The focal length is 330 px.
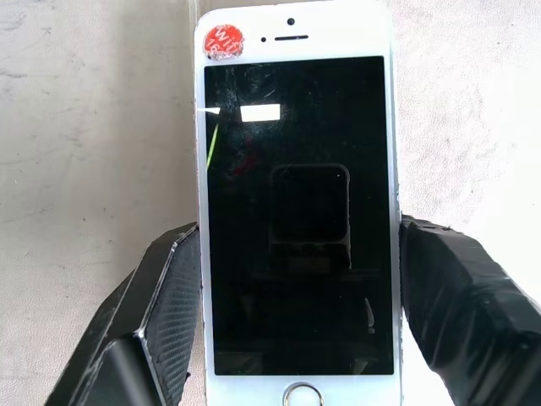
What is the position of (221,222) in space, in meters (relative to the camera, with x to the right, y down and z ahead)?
(-0.012, 0.005, 0.092)

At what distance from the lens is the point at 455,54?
4.21 inches

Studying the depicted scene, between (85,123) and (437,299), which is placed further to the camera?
(85,123)

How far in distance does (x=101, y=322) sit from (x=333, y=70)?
0.083m

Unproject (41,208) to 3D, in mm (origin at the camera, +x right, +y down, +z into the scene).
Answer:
(-77, 2, 113)

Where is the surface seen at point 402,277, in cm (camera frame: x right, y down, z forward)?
(3.6, 2.0, 8.8)

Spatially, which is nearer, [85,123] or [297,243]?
[297,243]

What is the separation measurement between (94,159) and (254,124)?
0.059m

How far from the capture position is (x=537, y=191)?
10.8 centimetres

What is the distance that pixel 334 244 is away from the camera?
90 mm

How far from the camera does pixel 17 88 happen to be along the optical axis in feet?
0.372

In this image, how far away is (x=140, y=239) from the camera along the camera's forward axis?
0.112 metres

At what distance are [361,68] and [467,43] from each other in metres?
0.044

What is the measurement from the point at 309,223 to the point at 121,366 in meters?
0.055

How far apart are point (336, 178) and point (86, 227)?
8.4 cm

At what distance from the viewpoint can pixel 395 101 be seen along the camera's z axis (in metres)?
0.091

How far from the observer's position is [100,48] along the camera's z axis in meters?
0.112

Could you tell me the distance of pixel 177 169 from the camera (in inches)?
4.44

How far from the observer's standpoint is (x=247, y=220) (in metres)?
0.092

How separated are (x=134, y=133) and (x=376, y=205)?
8.2cm

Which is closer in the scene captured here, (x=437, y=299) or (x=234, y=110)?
(x=437, y=299)
